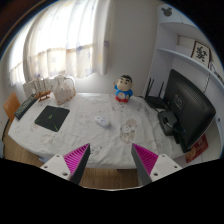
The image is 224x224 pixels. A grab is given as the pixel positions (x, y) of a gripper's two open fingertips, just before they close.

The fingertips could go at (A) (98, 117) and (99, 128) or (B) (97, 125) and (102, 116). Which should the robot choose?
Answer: B

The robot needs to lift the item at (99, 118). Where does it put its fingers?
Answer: [[96, 124], [107, 118]]

